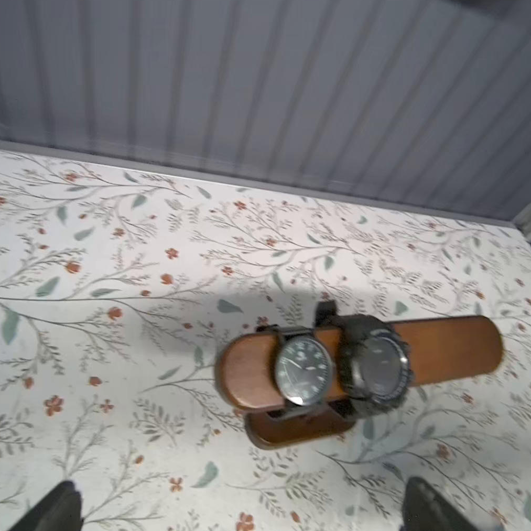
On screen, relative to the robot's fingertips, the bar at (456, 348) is higher.
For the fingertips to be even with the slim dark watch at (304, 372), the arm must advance 11.1 cm.
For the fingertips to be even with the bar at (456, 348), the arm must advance 16.8 cm.
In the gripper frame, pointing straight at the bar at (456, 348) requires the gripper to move down.
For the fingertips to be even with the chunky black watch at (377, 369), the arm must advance 11.9 cm.
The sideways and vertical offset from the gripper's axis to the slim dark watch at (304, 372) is 4.2 cm to the right and 4.8 cm down.
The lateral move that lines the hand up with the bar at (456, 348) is 17.4 cm to the right.
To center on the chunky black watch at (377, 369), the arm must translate right.
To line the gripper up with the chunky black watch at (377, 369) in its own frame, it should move 9.1 cm to the right and 5.1 cm down.
